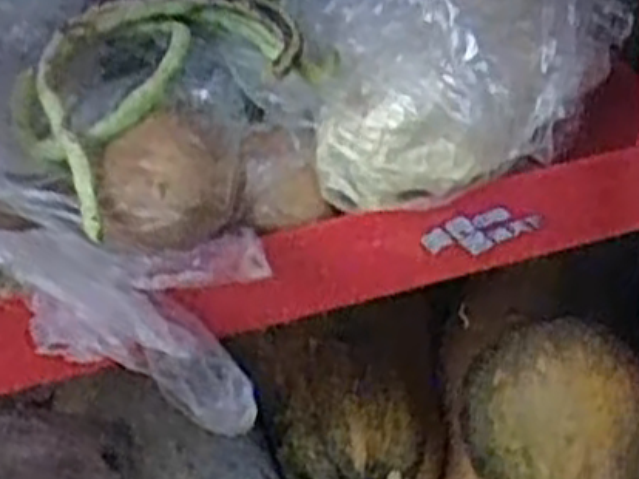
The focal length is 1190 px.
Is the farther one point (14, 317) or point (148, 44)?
point (148, 44)

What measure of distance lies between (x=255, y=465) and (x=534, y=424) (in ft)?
0.66

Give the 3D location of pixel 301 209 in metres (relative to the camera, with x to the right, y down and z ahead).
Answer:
(-0.010, -0.017, 0.661)

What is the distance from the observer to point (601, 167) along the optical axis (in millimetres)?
716

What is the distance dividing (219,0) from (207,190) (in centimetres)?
17.1

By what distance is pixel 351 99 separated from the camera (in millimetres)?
639

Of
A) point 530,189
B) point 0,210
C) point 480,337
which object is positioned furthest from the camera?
point 480,337

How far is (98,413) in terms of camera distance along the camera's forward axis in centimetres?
83.1

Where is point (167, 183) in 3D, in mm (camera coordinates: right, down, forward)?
(-76, -28, 608)

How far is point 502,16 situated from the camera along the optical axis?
67.6 cm

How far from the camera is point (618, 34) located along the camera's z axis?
2.681 feet

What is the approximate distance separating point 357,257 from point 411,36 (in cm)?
12.7

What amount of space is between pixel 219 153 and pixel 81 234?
87 millimetres

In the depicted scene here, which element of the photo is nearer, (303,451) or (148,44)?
(148,44)

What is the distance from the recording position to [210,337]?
653 mm

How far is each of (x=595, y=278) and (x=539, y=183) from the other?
12.5 cm

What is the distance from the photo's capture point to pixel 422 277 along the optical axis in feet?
2.25

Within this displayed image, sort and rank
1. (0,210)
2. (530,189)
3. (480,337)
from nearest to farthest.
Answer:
(0,210) → (530,189) → (480,337)

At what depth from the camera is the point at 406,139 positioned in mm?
642

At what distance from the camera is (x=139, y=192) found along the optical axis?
0.60m

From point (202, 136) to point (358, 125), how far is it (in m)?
0.08

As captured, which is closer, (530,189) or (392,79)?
(392,79)

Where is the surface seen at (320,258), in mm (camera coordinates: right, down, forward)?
(1, 11, 657)
